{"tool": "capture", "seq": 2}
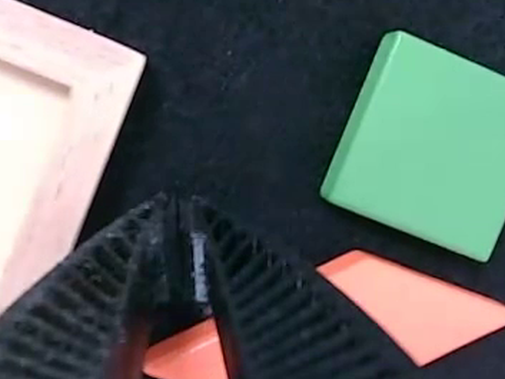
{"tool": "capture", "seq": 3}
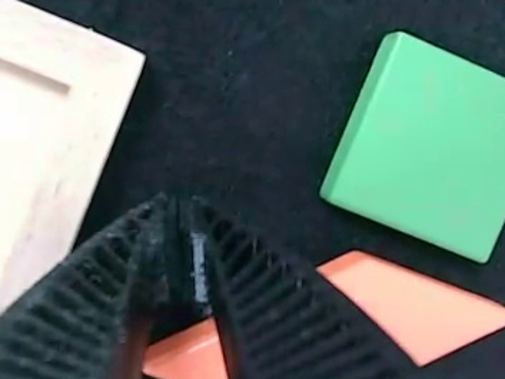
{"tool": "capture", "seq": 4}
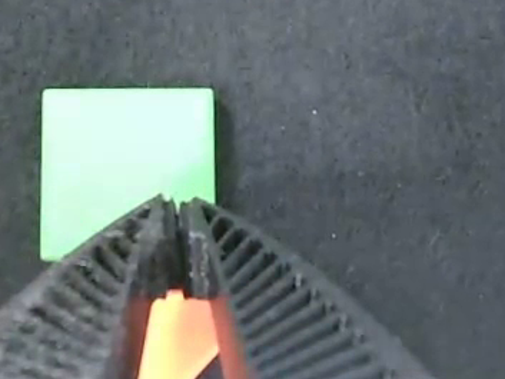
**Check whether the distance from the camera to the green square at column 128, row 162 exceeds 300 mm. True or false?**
False.

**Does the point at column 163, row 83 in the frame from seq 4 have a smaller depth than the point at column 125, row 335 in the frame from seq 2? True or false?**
False.

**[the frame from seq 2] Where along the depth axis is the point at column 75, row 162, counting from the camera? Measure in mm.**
125

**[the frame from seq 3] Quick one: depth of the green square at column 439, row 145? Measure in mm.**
128

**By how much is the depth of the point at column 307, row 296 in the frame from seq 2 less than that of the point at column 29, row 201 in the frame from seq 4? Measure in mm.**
40

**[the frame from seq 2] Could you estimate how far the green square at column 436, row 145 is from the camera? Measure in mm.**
128

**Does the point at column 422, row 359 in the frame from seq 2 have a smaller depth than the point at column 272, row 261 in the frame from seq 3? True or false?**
False.

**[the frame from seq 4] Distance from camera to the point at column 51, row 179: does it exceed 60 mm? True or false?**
True.

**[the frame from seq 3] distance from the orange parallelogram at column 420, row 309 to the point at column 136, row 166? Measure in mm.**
63

